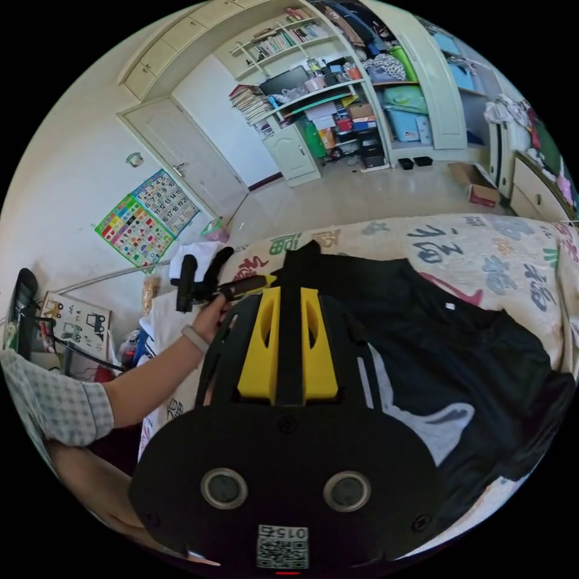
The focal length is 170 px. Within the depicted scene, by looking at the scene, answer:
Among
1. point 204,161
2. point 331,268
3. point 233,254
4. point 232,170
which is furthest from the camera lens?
point 232,170

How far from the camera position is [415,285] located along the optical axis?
0.228 meters

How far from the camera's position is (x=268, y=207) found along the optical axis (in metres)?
1.767

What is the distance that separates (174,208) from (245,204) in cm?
103.5

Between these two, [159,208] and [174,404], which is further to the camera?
[159,208]

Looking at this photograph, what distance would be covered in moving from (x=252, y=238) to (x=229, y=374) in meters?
1.609

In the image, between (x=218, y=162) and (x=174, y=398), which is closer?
(x=174, y=398)

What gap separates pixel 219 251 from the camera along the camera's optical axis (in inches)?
20.76

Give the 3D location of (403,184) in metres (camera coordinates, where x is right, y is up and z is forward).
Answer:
(0.895, 0.857, 0.973)

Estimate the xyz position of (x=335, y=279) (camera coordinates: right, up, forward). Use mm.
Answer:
(87, 29, 308)

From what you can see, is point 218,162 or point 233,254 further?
point 218,162

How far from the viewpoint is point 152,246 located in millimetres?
1302

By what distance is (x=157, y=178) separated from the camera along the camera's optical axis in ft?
3.996

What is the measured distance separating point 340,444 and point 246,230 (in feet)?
6.137

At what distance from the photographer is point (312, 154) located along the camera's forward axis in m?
1.432

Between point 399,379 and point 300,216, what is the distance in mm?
1383

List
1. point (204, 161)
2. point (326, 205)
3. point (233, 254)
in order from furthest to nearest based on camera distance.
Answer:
point (204, 161) → point (326, 205) → point (233, 254)

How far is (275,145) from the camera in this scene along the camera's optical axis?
132.8 cm

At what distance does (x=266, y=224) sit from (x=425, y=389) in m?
1.658

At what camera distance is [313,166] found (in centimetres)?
150.2

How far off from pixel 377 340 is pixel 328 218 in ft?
3.714

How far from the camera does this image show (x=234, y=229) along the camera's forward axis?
1.877m

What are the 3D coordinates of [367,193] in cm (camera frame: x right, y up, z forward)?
(61.0, 79.5, 110.6)
